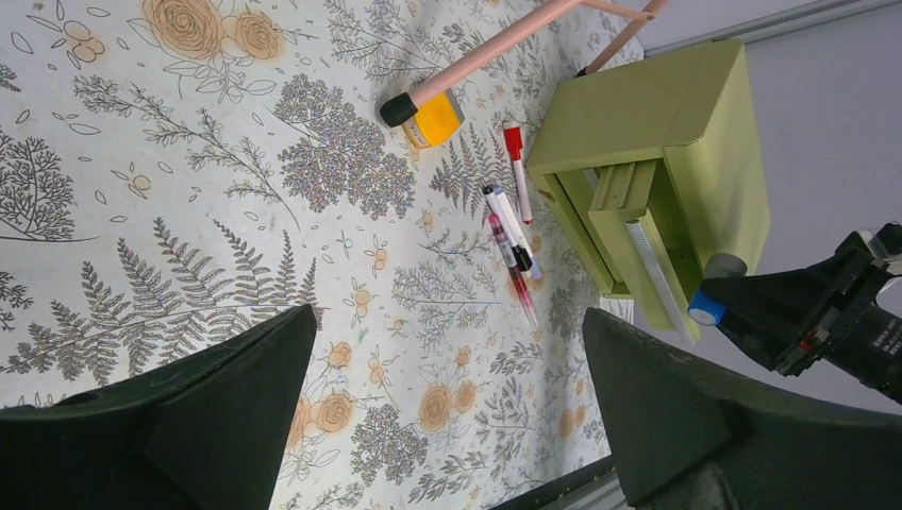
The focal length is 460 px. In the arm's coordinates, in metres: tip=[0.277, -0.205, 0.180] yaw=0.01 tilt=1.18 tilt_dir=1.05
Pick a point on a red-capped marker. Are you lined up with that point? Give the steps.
Red-capped marker: at (512, 130)
Where the gripper would land if it went straight down: (216, 301)
Error right in the image ≈ 0.286 m
Error up in the image ≈ 0.170 m
Image right, in the arm's axes = (cos(yaw), sin(yaw)) = (cos(0.01), sin(0.01)) = (1.000, 0.010)
Image up, in the arm's axes = (-sin(yaw), cos(yaw)) = (-0.010, 1.000)
Move = error right × image right + error up × image up = 0.286 × (1.000, 0.010) + 0.170 × (-0.010, 1.000) = (0.284, 0.173) m
Target = tip + move = (0.277, -0.205) + (0.284, 0.173) = (0.561, -0.032) m
Distance to move = √(0.284² + 0.173²) = 0.333 m
Lined up (within 0.02 m)? 0.333 ≥ 0.02, so no
